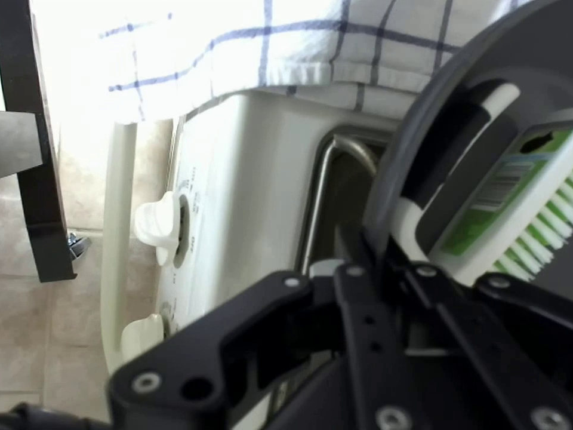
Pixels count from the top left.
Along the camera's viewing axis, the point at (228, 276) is 23.8 cm out.
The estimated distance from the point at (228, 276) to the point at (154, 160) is 15.0 cm.
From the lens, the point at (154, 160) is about 34.5 cm away.
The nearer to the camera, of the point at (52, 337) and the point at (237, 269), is the point at (237, 269).
